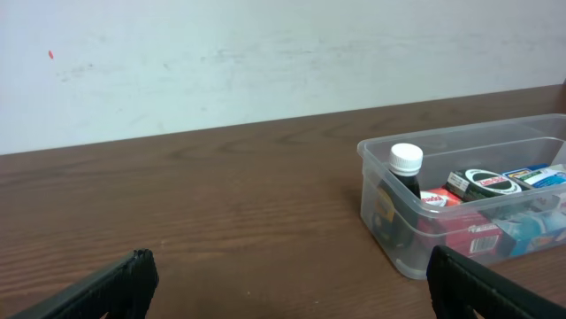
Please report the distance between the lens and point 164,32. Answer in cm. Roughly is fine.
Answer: 50 centimeters
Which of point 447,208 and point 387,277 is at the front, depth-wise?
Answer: point 447,208
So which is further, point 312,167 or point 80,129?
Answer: point 80,129
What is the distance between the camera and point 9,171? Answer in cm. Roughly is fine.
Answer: 47 centimeters
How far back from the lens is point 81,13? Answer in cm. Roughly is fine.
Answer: 46 centimeters
